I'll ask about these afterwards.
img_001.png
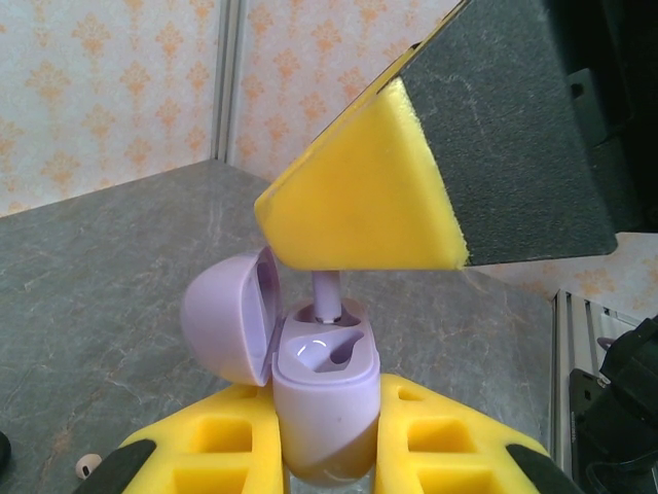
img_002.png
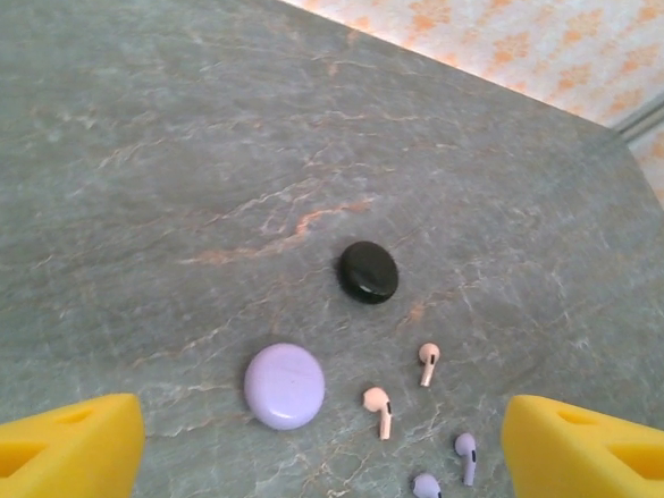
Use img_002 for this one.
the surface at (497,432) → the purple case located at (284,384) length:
187 mm
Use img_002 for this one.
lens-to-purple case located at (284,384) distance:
255 mm
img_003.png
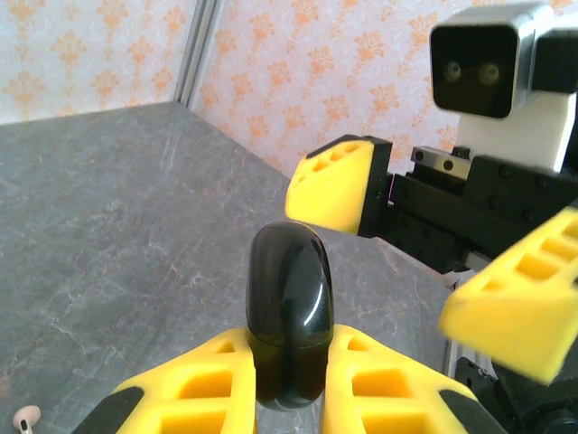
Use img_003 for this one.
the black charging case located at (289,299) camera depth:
76 mm
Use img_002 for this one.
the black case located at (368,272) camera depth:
327 mm
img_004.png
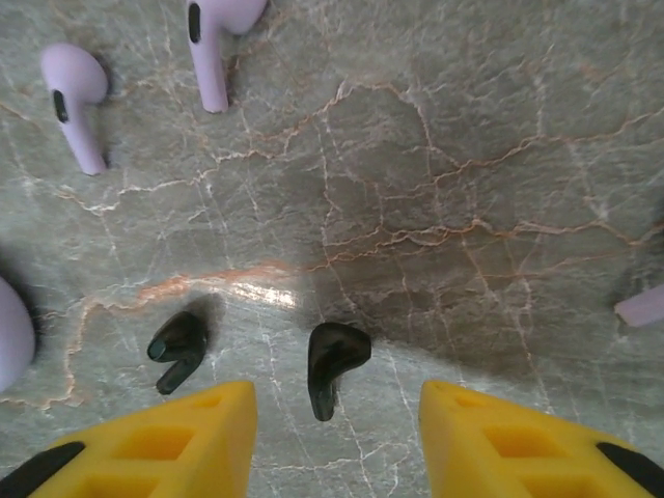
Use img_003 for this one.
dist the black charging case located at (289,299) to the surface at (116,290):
364 mm
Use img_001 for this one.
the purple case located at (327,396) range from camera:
65 mm
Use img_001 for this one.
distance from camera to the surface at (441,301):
579 mm
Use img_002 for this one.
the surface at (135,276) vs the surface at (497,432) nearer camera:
The surface at (135,276)
